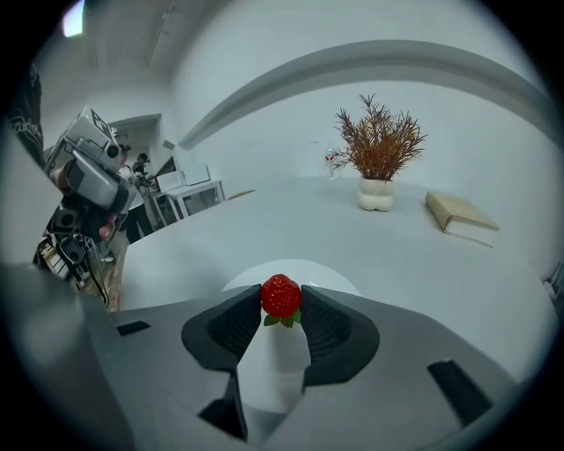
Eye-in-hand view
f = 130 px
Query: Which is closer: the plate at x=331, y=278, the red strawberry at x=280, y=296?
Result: The red strawberry is closer.
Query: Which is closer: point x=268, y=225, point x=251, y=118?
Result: Point x=268, y=225 is closer.
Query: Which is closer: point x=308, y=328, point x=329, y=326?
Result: Point x=329, y=326 is closer.
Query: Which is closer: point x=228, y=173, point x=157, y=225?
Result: Point x=228, y=173 is closer.
